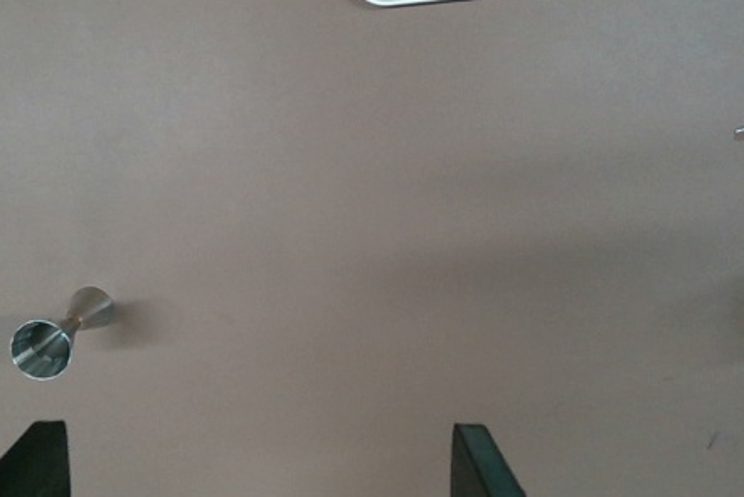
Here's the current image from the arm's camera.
Q: The metal jigger sideways from the fingers: how far? Give it in m. Format: JSON Use signs: + is right.
A: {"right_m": -0.194}
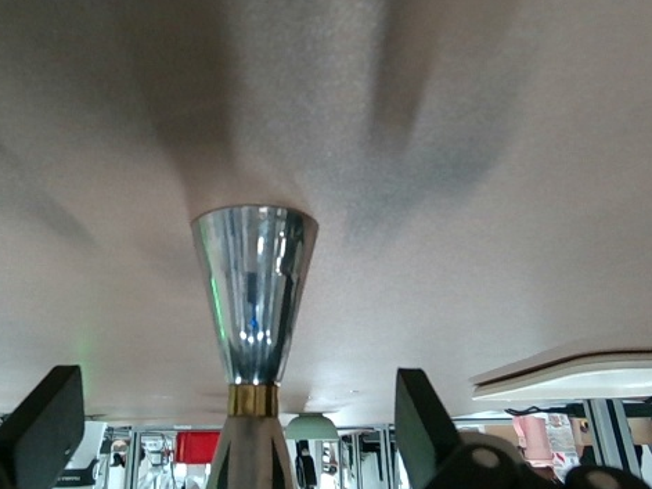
Q: The metal jigger sideways from the fingers: how far? Give it in m. Format: JSON Positive means right.
A: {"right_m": 0.005}
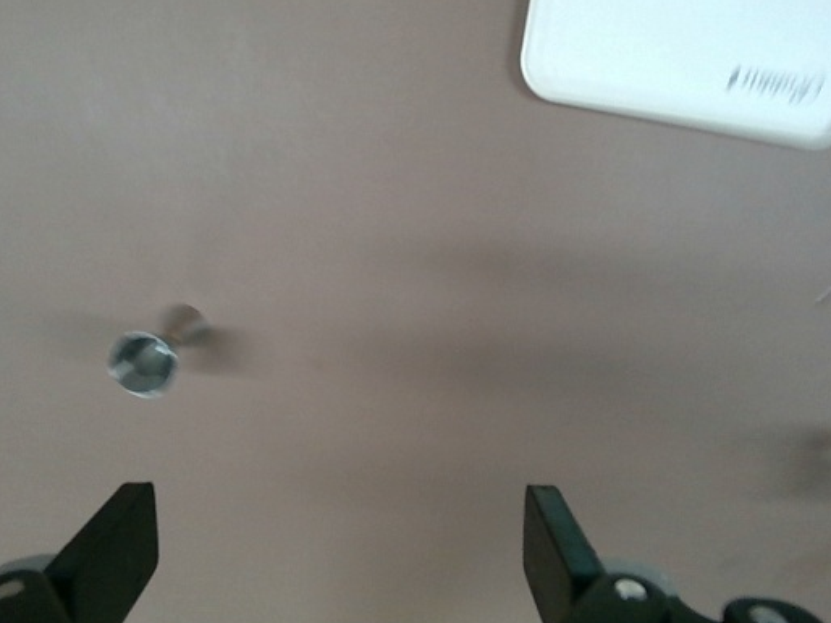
Q: The metal jigger located at (143,358) sideways from the fingers: how far? Give it in m. Format: JSON Use signs: + is right.
A: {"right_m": -0.166}
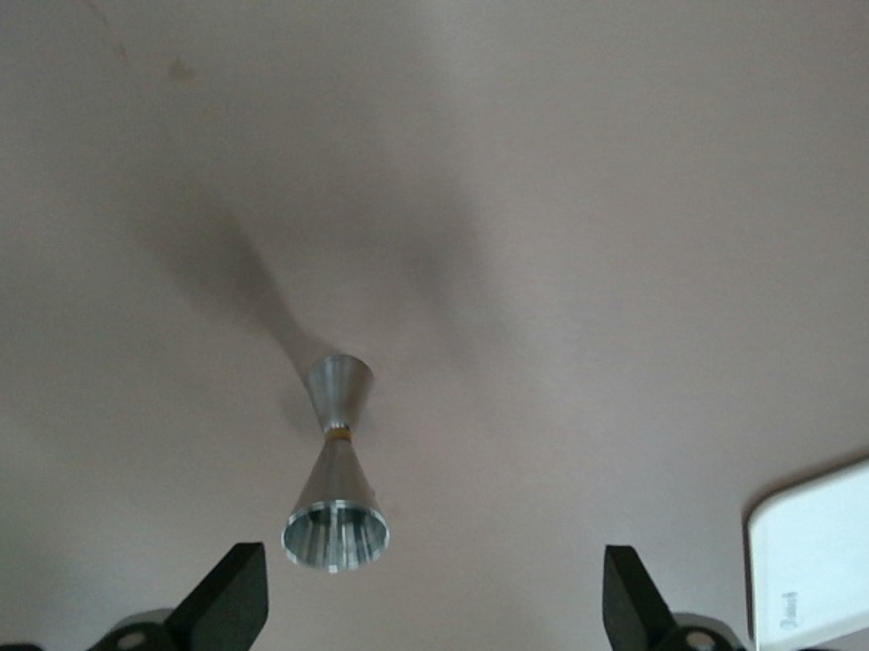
Q: The metal jigger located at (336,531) sideways from the fingers: how far? Give it in m. Format: JSON Use signs: + is right.
A: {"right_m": -0.053}
